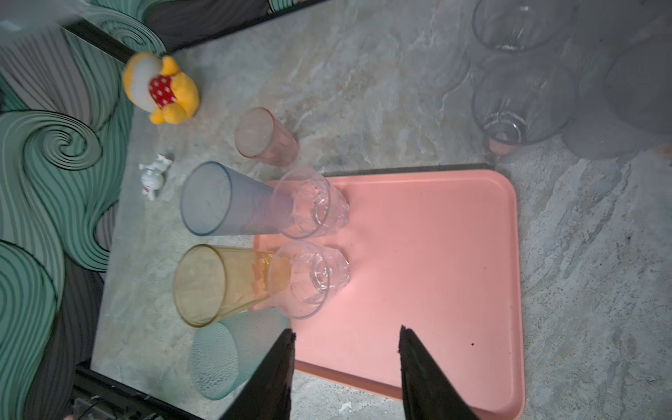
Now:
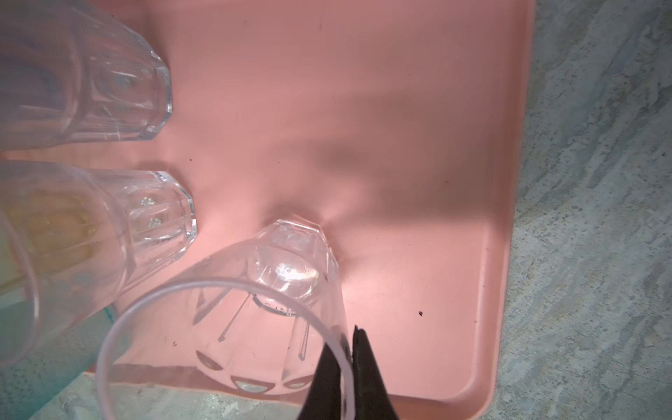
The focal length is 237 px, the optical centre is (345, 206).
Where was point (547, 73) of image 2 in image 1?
[530, 222]
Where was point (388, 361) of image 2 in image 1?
[455, 376]
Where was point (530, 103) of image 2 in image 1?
[524, 234]
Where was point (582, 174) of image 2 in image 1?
[558, 271]
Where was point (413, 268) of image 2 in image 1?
[469, 314]
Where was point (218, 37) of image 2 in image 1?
[374, 196]
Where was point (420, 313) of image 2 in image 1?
[472, 344]
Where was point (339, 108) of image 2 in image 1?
[428, 229]
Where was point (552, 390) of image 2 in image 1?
[571, 414]
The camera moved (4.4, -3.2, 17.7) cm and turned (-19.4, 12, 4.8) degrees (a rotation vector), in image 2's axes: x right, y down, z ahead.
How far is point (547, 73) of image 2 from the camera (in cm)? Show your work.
In image 1: (530, 222)
Lens distortion: small, but non-square pixels can throw off triangulation
Depth by eye ~ 12.6 cm
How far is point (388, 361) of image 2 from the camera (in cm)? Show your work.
In image 1: (455, 376)
Lens distortion: small, but non-square pixels can throw off triangulation
Depth by eye ~ 17.0 cm
